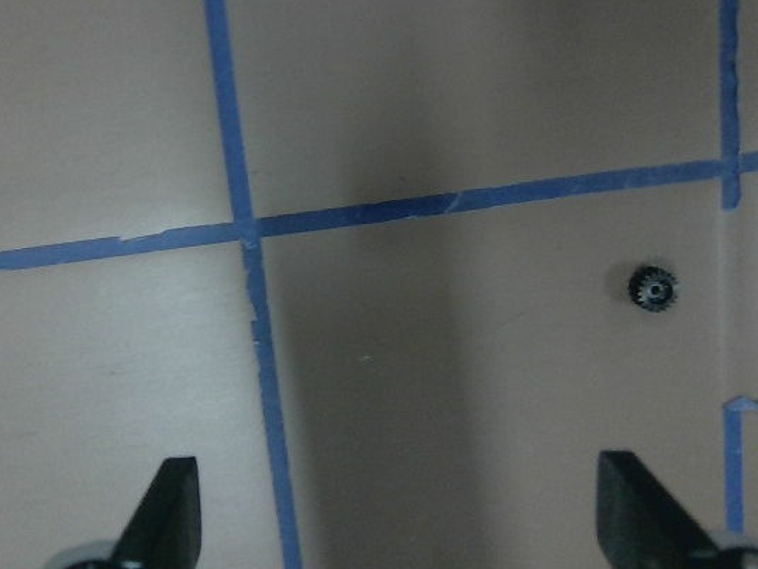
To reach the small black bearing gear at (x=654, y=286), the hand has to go right.
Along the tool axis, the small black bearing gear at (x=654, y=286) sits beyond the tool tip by 17.3 cm.
